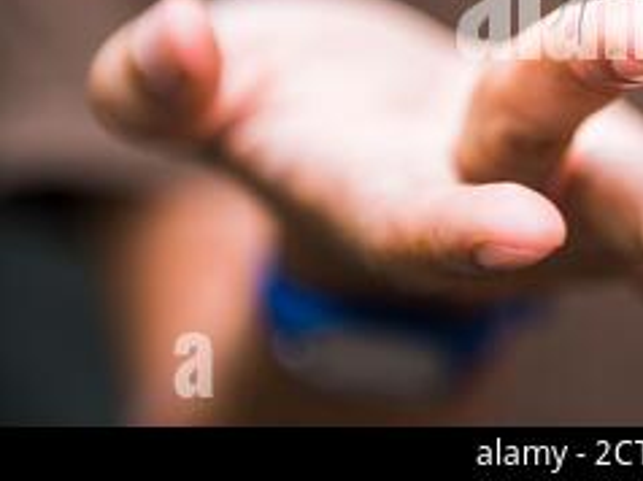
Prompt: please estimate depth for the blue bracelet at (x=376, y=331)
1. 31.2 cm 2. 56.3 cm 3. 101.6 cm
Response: 2. 56.3 cm

